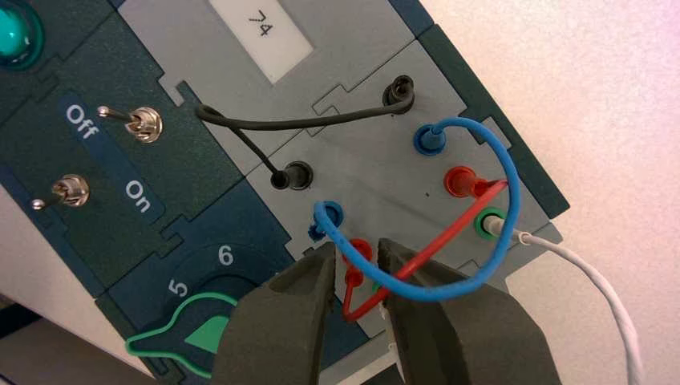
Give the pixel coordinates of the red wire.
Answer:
[450,229]

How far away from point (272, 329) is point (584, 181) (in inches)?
9.47

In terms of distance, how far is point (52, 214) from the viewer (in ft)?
0.579

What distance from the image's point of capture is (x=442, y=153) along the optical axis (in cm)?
15.3

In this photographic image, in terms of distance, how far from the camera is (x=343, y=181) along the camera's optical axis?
15.8 centimetres

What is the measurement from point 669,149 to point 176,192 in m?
0.301

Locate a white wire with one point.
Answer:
(598, 281)

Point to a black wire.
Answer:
(321, 121)

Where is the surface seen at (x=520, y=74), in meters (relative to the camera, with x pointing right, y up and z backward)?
(0.121, 0.077, -0.224)

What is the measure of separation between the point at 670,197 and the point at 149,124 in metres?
0.317

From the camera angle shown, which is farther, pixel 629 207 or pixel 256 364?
pixel 629 207

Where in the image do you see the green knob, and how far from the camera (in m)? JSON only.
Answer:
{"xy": [210, 334], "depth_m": 0.150}

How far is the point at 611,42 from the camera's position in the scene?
0.217 metres

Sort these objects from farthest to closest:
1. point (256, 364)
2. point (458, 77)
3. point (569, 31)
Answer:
point (569, 31), point (458, 77), point (256, 364)

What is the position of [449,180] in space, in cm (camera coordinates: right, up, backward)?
(4.9, 0.5, -15.1)

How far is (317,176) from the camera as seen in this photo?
15.9cm

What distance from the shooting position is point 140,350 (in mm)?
156

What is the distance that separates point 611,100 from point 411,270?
214 millimetres

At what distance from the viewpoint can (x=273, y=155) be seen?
159 millimetres

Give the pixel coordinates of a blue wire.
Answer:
[509, 184]

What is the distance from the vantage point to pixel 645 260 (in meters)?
0.230

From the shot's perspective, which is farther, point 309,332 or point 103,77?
point 103,77
